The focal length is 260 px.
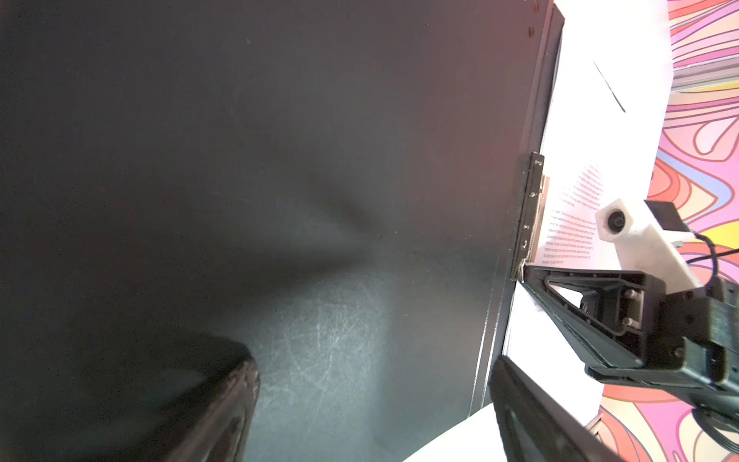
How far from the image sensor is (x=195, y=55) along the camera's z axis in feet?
0.240

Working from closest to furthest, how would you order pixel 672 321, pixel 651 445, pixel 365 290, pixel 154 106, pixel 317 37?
1. pixel 154 106
2. pixel 317 37
3. pixel 365 290
4. pixel 672 321
5. pixel 651 445

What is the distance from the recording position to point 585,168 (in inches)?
11.28

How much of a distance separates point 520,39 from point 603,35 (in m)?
0.193

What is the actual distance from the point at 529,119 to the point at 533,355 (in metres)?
0.218

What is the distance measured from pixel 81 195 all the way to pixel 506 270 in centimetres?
23.2

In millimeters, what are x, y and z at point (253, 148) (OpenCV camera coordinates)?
(-39, -24, 85)

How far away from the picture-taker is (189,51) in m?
0.072

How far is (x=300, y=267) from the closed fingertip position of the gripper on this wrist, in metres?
0.046

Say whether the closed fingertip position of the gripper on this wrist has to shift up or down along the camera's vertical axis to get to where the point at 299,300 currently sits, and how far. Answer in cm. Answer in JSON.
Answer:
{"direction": "up", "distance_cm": 2.4}

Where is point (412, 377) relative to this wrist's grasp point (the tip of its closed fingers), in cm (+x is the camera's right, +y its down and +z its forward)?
(2.4, 3.2, 5.9)

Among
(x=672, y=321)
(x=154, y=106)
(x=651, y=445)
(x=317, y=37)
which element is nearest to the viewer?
(x=154, y=106)

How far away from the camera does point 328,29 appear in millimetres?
95

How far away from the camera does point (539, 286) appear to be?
215mm

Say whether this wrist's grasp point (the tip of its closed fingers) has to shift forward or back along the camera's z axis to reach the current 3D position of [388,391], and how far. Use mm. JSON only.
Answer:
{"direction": "forward", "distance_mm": 48}

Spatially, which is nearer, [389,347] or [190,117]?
[190,117]

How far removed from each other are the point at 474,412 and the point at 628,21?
464mm

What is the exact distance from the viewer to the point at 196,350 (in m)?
0.082

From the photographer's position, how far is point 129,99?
6.7 cm

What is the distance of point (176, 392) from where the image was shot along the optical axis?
0.081 metres

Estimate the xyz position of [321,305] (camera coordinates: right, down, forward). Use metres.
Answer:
(-0.021, 0.031, 0.109)

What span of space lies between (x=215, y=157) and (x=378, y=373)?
0.390 ft

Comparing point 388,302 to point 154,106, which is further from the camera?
point 388,302

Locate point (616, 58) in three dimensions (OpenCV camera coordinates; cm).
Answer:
(29.6, -19.1, 31.3)

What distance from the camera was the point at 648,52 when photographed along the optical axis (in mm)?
401

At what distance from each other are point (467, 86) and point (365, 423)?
0.179 meters
